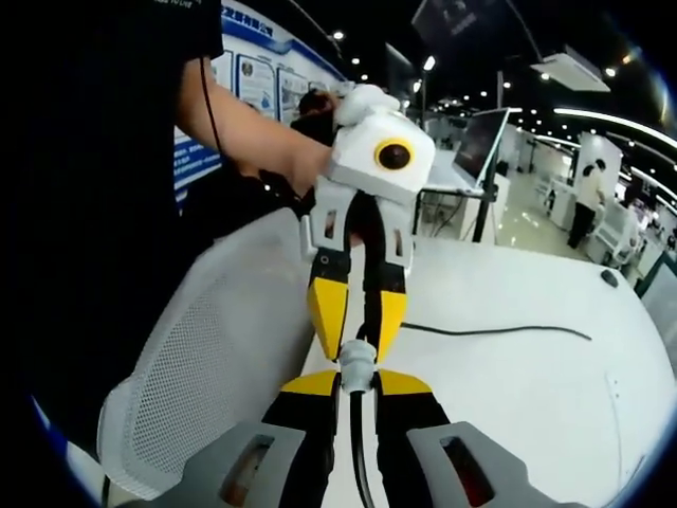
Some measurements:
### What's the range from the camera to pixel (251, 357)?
255 millimetres or so.

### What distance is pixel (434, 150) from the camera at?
That's 135 millimetres.

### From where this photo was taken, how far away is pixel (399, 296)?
The camera is 143 millimetres from pixel (399, 296).

